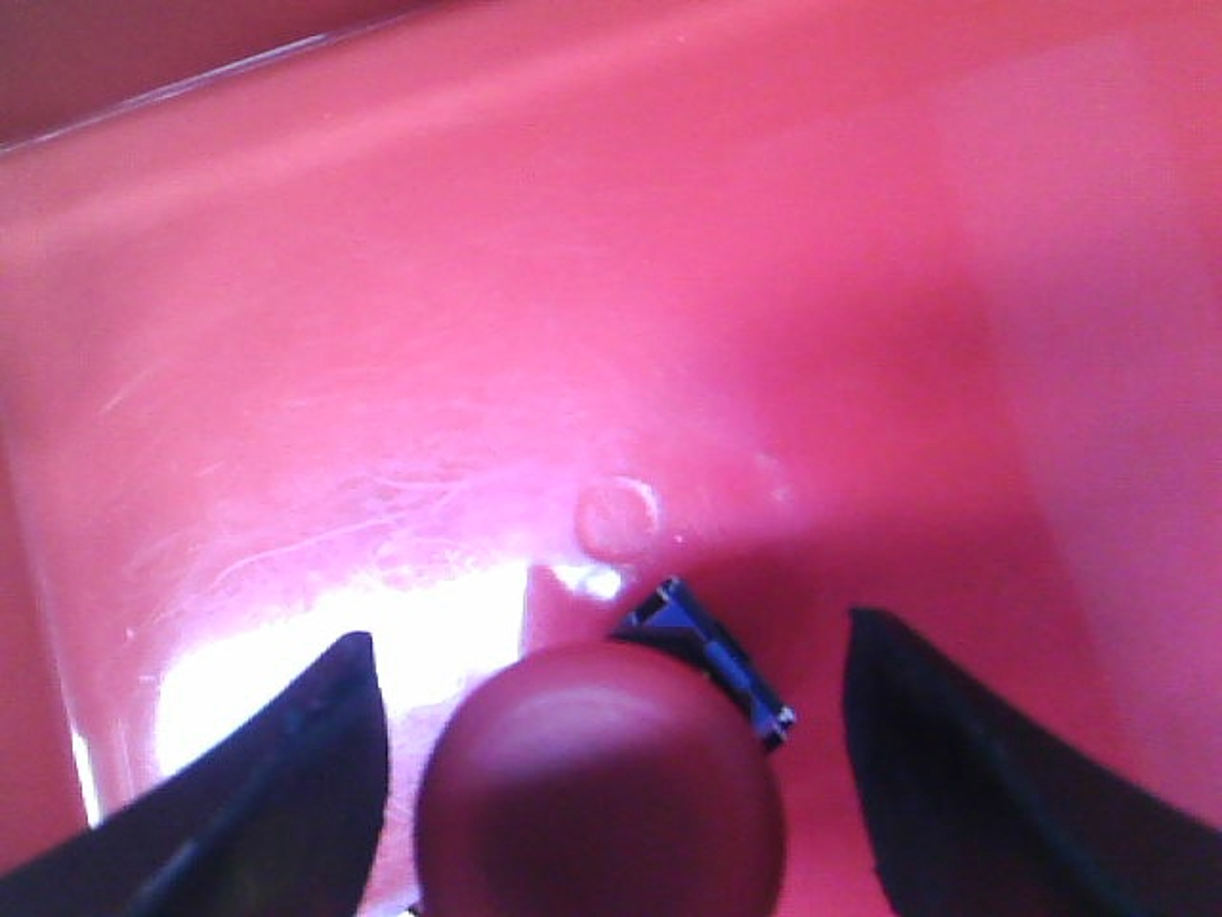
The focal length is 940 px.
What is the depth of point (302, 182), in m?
0.186
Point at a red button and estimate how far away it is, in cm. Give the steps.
Position in the image: (602, 774)
Endpoints: (424, 777), (776, 777)
Size in the image = 776 - 424 = 352 px
Actual size ≈ 3.5 cm
Depth = focal length × actual size / size in the image = 940 × 3.5 / 352 = 9.3 cm
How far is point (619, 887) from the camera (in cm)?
9.0
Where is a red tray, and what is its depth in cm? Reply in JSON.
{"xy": [575, 287], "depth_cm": 17.8}
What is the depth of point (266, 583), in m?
0.179
